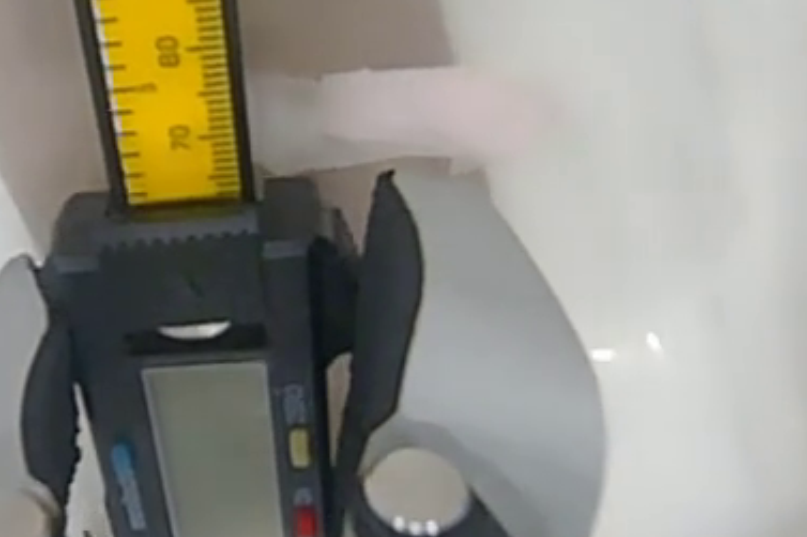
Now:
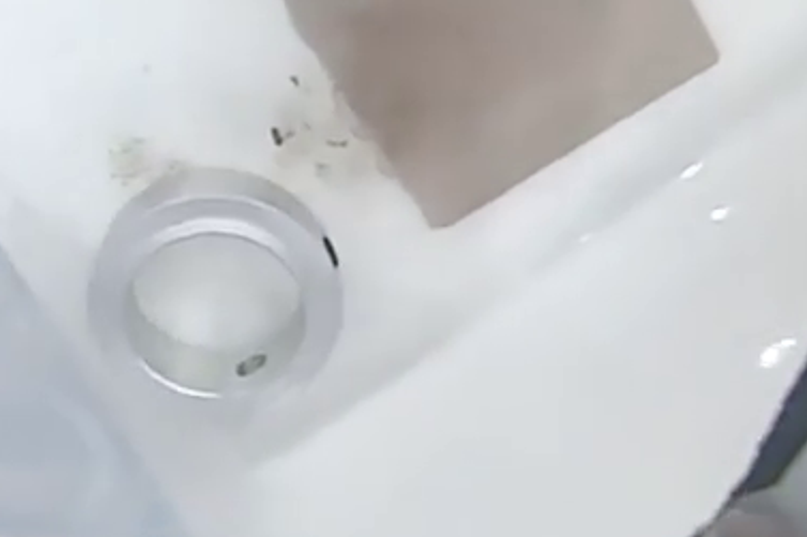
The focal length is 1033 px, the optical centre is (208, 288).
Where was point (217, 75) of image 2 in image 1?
hidden
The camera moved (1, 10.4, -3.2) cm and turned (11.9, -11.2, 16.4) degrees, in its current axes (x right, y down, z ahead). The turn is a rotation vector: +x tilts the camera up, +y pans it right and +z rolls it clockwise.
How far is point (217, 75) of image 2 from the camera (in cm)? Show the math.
In image 1: hidden, so can't triangulate
Estimated depth ~ 19.5 cm
